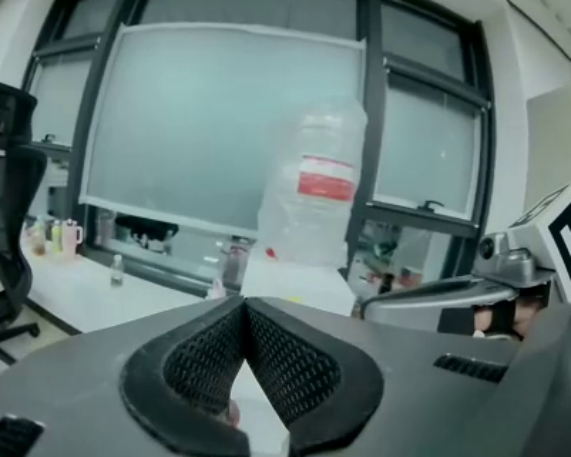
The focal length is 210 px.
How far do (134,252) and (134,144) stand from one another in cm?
72.7

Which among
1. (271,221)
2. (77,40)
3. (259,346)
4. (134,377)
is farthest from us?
(77,40)

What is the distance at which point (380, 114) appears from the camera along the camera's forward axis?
3.295ft

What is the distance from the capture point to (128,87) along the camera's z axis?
906 millimetres

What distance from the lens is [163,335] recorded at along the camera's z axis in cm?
6.7

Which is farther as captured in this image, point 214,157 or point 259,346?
point 214,157

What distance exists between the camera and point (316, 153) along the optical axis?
1.715 ft

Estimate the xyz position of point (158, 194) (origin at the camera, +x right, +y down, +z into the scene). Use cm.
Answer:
(-71.4, -18.0, 107.2)

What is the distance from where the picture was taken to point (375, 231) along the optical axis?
1369 millimetres

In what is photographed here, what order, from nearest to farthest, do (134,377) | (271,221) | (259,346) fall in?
1. (134,377)
2. (259,346)
3. (271,221)

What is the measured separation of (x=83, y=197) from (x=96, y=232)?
0.304 metres

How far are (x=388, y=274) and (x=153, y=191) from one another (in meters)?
1.636

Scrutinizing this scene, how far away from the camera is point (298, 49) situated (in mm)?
964

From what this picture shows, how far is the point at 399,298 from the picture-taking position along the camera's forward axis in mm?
162

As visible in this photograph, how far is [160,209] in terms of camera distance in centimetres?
109.3

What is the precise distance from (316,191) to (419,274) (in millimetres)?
1444

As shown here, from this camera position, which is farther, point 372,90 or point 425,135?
point 425,135

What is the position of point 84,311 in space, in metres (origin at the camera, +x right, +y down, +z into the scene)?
(-1.016, 0.493, 0.822)

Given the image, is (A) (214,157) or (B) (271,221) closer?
(B) (271,221)

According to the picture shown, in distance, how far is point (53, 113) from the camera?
0.847 metres

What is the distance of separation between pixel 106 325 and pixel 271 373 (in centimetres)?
124.7

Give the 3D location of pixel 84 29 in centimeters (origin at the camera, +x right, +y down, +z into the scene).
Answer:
(-153.2, -156.3, 77.5)

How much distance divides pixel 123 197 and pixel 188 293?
0.710 metres
